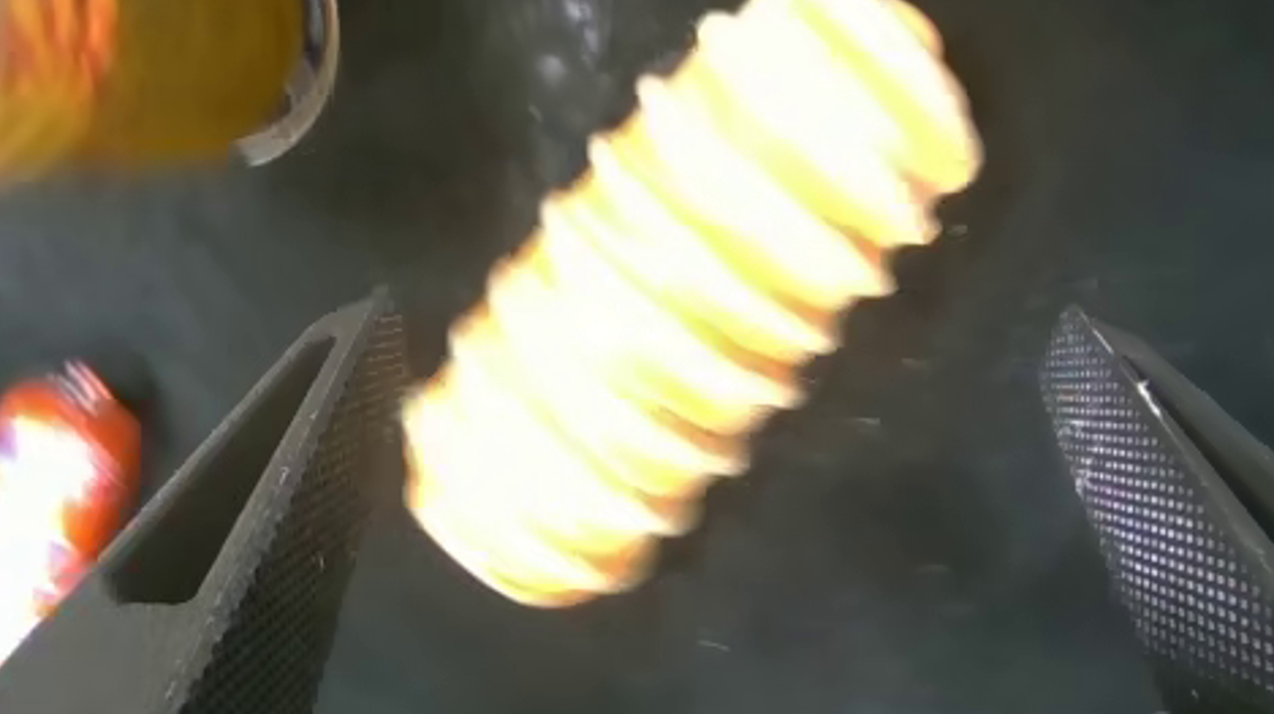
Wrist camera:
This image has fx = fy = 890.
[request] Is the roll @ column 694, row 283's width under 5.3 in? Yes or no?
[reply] yes
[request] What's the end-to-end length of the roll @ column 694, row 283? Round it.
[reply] 6 in
